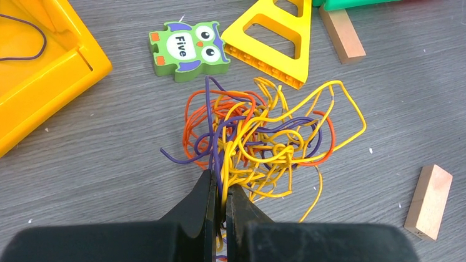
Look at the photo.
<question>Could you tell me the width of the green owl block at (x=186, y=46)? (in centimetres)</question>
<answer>6.8 cm</answer>
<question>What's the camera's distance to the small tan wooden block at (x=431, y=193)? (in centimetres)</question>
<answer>26.7 cm</answer>
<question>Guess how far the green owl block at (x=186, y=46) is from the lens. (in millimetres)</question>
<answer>248 mm</answer>
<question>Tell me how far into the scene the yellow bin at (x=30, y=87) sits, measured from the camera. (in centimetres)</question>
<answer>18.5 cm</answer>
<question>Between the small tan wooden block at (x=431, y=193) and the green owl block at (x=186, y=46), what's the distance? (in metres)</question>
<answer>0.279 m</answer>
